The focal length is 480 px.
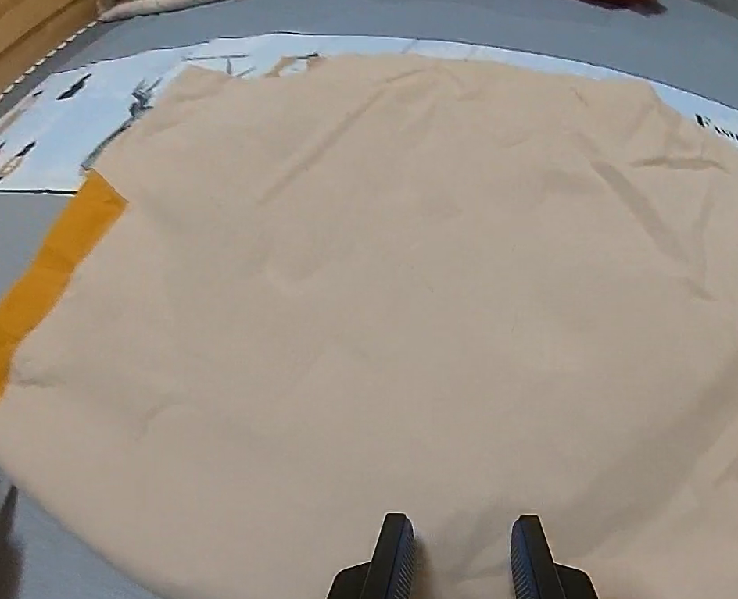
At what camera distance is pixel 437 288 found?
0.649 ft

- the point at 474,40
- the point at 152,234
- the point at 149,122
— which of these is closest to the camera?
the point at 152,234

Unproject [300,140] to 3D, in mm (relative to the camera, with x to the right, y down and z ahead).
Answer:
(-44, -99, 287)

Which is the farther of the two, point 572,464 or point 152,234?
point 152,234

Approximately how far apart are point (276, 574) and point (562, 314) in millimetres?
143

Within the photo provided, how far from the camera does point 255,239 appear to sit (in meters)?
0.244

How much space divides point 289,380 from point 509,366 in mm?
85

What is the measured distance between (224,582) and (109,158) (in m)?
0.328

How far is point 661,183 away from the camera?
0.707ft

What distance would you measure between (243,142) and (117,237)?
99mm

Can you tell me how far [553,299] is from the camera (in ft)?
0.599

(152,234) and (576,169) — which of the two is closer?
(576,169)

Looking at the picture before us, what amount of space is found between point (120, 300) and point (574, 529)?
24.2cm

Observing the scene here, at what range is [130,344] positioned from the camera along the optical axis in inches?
8.73

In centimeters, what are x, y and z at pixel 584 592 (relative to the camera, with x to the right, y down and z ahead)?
(4.1, 5.7, 7.5)

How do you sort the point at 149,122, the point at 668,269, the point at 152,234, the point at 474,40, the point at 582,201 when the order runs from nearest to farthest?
the point at 668,269 → the point at 582,201 → the point at 152,234 → the point at 149,122 → the point at 474,40

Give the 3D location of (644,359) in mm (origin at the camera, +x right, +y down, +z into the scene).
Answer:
(102, 19, 158)

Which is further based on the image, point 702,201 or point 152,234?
point 152,234

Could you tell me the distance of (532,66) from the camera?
42.6 centimetres

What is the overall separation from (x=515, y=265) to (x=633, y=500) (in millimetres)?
106

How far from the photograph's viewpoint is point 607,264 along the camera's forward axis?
18.8 cm

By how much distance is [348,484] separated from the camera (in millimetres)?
155

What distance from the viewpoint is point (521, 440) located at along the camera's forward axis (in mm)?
150
